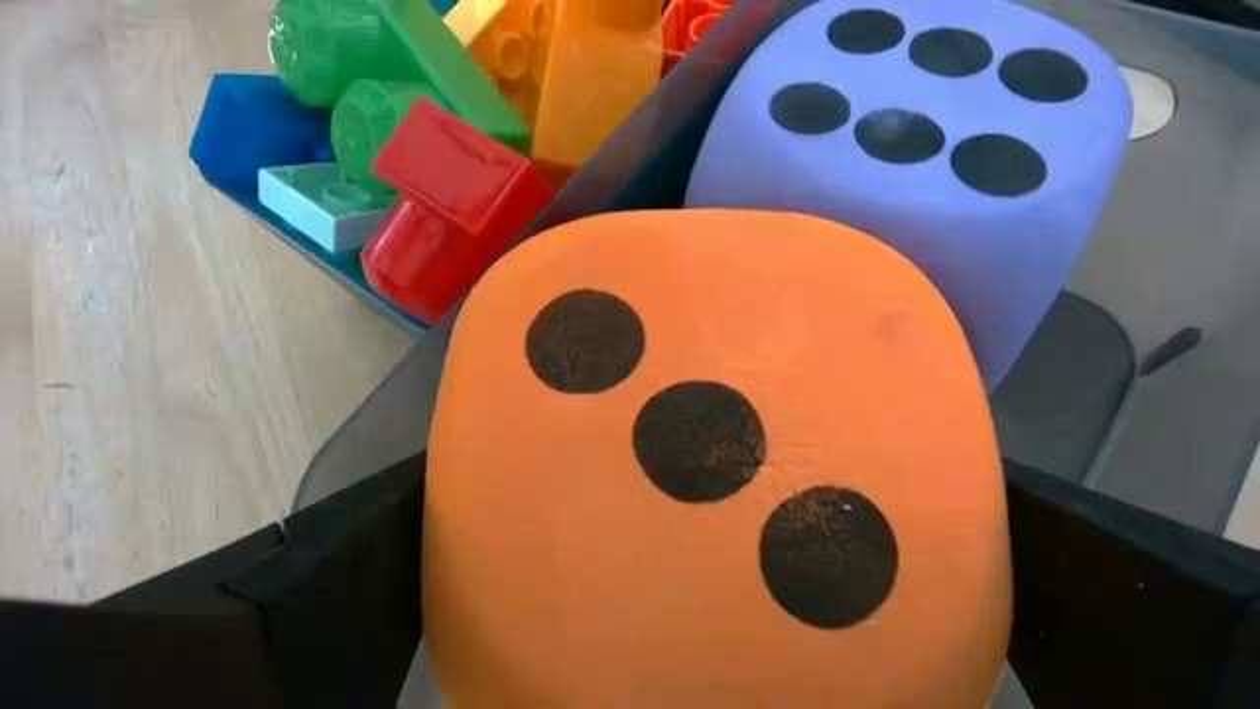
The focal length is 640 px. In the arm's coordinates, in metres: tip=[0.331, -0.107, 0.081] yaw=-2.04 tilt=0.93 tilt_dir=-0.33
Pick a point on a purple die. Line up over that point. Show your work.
Purple die: pixel (920, 121)
Going straight down, the gripper lands at: (694, 466)
Offset right in the image ≈ 0.051 m
Offset up in the image ≈ 0.068 m
Image right, in the arm's axes = (cos(yaw), sin(yaw)) = (cos(-2.04), sin(-2.04)) = (-0.452, -0.892)
Image up, in the arm's axes = (-sin(yaw), cos(yaw)) = (0.892, -0.452)
Move = offset right × image right + offset up × image up = 0.051 × (-0.452, -0.892) + 0.068 × (0.892, -0.452) = (0.038, -0.076) m
Target = tip + move = (0.331, -0.107) + (0.038, -0.076) = (0.369, -0.183) m
Length of the move = √(0.038² + (-0.076)²) = 0.085 m
Lined up to begin with (within 0.02 m)? 0.085 ≥ 0.02, so no
